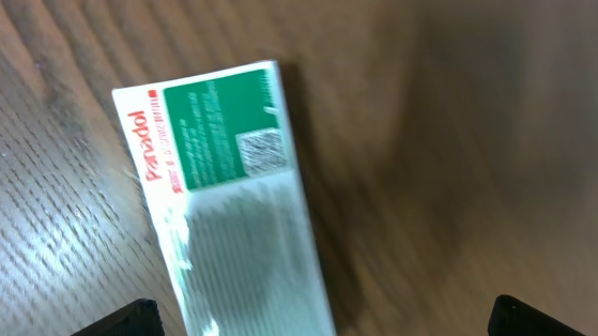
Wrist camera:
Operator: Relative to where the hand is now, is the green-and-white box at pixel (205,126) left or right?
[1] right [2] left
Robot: 2
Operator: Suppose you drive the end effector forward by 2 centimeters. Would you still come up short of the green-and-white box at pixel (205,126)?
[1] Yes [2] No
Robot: 1
